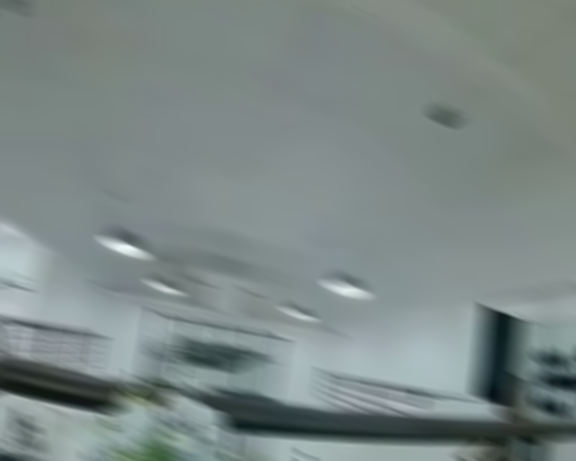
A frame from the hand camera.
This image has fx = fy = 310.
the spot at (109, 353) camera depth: 19.7 ft
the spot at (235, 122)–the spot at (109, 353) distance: 17.8 ft
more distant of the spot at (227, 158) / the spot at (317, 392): the spot at (317, 392)
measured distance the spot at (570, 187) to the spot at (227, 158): 12.0 ft
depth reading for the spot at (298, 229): 15.5 ft
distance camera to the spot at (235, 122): 11.0 ft
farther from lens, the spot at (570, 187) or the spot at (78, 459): the spot at (78, 459)
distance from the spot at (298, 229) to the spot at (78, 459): 21.0 ft
